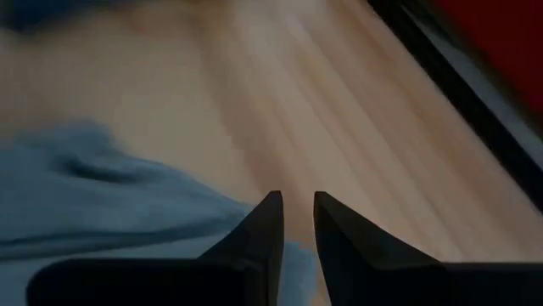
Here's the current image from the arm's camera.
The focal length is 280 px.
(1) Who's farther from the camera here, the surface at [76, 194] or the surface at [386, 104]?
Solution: The surface at [386, 104].
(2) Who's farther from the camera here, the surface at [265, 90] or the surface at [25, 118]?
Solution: The surface at [265, 90].
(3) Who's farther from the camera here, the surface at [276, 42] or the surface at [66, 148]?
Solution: The surface at [276, 42].
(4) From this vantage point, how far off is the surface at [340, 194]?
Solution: 22.6 centimeters.
